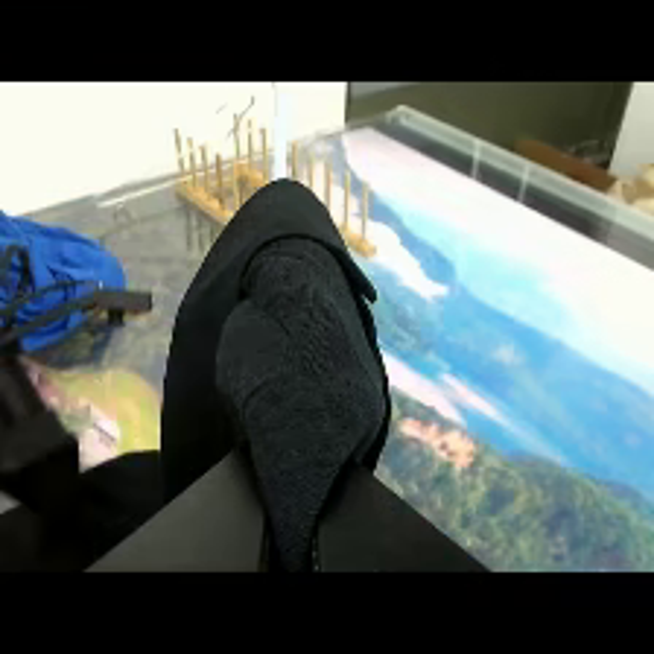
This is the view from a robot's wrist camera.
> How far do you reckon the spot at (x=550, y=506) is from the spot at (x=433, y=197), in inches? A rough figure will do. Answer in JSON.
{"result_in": 25}
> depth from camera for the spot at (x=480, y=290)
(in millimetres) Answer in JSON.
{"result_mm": 878}
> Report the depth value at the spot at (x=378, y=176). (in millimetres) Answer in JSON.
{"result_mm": 1167}
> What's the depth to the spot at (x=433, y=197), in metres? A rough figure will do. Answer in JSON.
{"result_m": 1.10}
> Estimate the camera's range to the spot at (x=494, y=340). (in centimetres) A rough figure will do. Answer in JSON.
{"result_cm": 79}
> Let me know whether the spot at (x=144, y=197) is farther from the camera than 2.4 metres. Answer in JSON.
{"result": false}
